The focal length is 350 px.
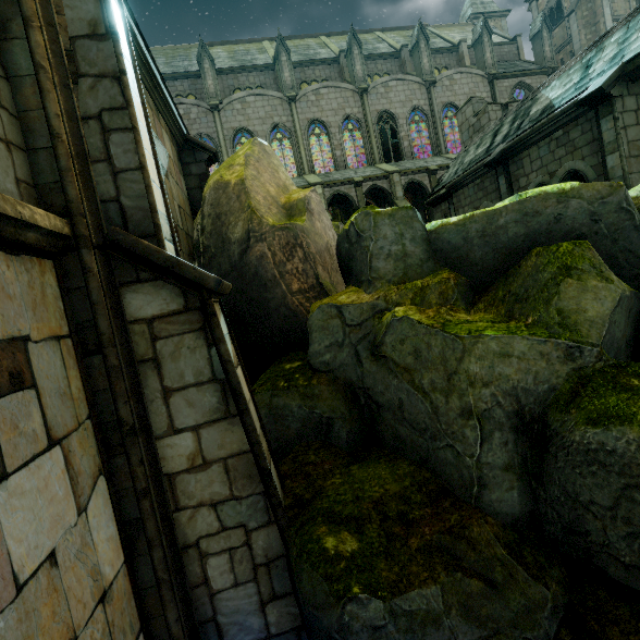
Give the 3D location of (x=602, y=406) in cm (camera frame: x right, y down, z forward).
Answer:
(219, 66, 266)

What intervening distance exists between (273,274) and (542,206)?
4.07 m

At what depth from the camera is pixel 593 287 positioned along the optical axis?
3.24m

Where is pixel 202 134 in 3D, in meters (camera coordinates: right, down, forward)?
(-9.03, -14.45, 26.77)

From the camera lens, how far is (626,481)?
2518 millimetres

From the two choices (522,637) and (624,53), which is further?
(624,53)

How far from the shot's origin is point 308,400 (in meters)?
4.89

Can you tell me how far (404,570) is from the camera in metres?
2.77

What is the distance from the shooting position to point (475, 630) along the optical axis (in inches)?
104

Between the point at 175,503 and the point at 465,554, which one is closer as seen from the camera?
the point at 465,554

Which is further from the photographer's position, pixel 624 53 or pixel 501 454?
pixel 624 53

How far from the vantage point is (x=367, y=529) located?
10.1 ft

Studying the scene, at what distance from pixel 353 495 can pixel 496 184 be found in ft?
41.8

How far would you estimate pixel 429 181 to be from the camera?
26.5 metres

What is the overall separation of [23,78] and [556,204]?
5.15 m

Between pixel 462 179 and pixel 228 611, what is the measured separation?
49.6 feet

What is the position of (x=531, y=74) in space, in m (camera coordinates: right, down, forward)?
(19.20, -22.29, 30.31)

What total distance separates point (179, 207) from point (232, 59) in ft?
106

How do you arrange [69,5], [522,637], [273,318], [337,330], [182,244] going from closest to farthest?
1. [522,637]
2. [69,5]
3. [337,330]
4. [273,318]
5. [182,244]

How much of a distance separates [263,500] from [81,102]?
12.6ft

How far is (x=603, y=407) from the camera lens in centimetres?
265

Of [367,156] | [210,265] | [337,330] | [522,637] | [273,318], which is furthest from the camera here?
[367,156]

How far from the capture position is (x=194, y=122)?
2660cm
